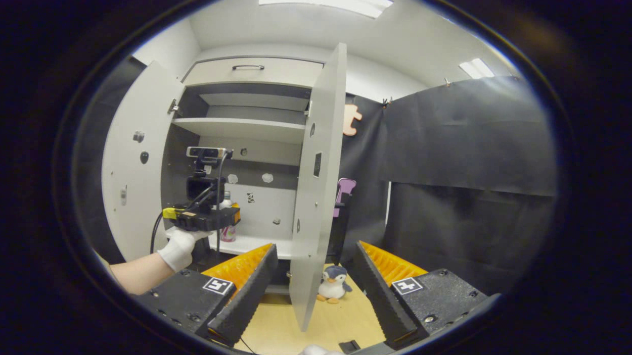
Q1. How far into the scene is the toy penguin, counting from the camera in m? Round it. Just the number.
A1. 0.54

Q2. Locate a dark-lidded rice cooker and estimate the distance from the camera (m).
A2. not in frame

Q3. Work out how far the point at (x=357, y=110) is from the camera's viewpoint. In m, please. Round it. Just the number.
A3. 1.04

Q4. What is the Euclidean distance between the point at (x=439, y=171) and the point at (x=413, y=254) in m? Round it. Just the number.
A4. 0.59

